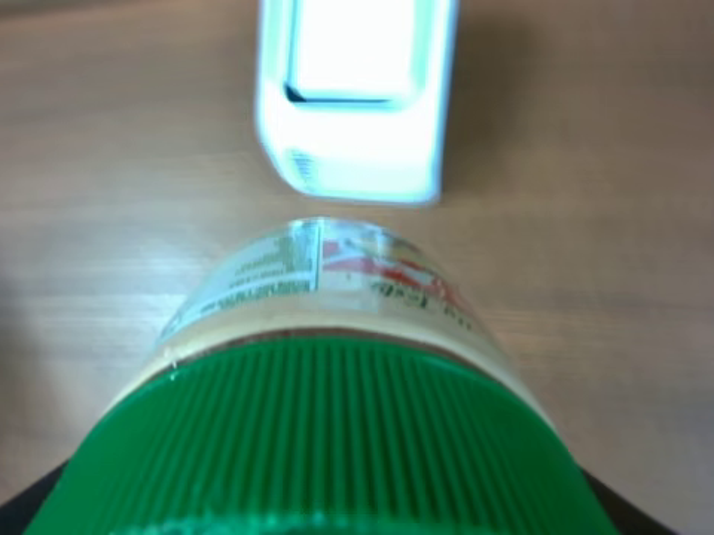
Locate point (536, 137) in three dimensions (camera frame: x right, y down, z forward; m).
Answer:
(0.101, -0.073, 0.278)

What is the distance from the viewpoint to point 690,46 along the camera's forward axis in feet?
0.896

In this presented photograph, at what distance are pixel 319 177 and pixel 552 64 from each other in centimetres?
15.1

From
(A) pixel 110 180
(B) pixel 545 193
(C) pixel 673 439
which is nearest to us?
(C) pixel 673 439

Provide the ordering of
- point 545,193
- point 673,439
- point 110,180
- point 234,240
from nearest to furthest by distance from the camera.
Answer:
1. point 673,439
2. point 545,193
3. point 234,240
4. point 110,180

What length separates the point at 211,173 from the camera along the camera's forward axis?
314 millimetres

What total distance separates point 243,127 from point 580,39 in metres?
0.211

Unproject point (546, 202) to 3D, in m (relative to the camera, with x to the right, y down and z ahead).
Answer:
(0.103, -0.035, 0.269)

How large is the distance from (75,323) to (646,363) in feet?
1.100

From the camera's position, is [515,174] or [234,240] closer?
[515,174]

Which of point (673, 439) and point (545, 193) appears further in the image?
point (545, 193)

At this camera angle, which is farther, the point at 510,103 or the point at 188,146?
the point at 188,146

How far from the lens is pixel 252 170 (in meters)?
0.309

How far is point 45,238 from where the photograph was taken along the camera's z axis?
0.330 metres

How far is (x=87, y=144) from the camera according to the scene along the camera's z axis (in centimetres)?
34.1

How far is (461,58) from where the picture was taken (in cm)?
29.7

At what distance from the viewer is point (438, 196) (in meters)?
0.281

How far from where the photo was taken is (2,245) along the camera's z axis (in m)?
0.336

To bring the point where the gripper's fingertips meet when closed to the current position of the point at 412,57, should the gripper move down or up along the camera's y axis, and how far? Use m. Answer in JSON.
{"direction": "up", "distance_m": 0.132}

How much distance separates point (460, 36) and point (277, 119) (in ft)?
0.449

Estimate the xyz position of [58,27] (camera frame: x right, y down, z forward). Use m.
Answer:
(-0.242, -0.195, 0.373)

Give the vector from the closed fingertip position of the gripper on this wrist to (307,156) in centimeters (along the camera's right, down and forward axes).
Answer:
(-2.0, -9.3, 15.7)

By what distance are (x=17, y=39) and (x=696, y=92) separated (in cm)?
48.7

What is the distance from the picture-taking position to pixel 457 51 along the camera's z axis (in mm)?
299

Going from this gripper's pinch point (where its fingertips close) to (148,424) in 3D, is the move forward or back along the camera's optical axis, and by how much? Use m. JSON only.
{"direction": "back", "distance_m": 0.038}

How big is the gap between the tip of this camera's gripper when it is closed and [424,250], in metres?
0.191

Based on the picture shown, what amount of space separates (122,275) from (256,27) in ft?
0.640
